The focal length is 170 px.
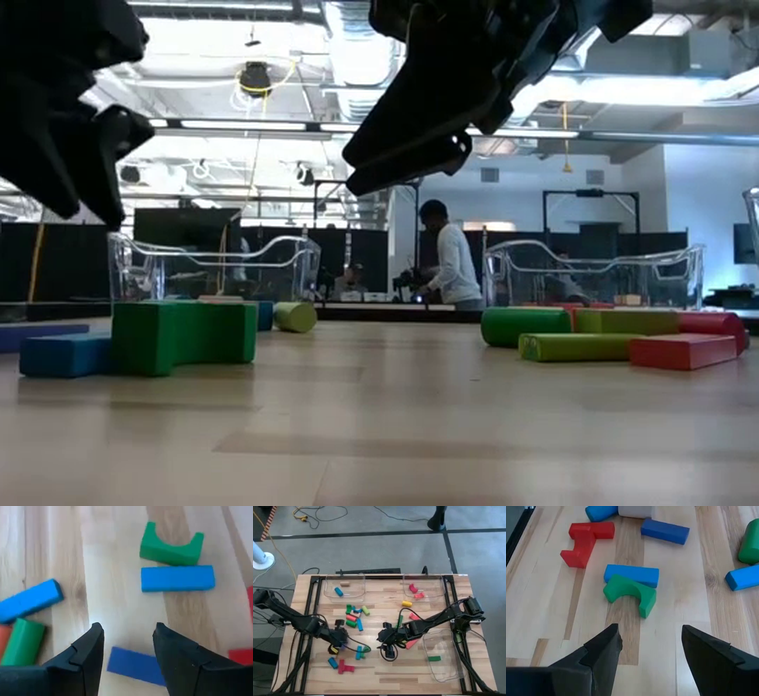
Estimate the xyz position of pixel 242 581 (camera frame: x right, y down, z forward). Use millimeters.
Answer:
(128, -21, 199)

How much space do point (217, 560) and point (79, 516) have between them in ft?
0.59

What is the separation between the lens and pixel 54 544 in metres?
0.21

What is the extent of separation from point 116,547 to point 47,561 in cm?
8.9

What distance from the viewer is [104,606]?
19.5cm

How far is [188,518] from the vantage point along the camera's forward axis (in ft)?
0.71

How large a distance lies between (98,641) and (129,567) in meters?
0.14

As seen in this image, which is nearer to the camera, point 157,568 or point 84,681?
point 84,681

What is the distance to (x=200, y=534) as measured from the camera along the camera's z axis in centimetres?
18.0

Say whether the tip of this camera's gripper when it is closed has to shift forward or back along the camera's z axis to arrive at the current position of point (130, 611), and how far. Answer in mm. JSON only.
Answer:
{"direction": "forward", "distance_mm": 84}

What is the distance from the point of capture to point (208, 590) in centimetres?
19.8

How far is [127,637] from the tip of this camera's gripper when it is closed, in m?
0.08

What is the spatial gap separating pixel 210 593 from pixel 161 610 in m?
0.06

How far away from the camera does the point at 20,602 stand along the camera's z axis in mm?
184

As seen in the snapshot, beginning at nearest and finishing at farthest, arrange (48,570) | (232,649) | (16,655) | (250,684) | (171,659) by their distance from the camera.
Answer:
(250,684)
(171,659)
(16,655)
(232,649)
(48,570)

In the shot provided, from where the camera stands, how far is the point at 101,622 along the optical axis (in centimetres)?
19.1

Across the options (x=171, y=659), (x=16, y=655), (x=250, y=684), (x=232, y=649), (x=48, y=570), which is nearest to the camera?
(x=250, y=684)

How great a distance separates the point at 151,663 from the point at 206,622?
0.07 metres

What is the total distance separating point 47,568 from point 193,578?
171mm

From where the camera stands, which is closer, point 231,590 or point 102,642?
point 102,642

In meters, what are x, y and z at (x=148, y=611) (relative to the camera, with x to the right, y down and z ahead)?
(0.024, 0.012, 0.193)

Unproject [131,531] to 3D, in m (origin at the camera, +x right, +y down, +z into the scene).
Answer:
(0.006, -0.087, 0.215)

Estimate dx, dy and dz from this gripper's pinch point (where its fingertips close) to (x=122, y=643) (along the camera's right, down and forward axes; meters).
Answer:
(-0.006, 0.026, 0.077)

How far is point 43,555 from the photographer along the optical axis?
21.0 centimetres

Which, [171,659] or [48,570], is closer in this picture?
[171,659]

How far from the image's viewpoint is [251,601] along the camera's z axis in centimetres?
19.1

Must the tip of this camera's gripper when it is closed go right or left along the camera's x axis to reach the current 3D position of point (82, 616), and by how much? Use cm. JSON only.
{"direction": "left", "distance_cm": 5.2}
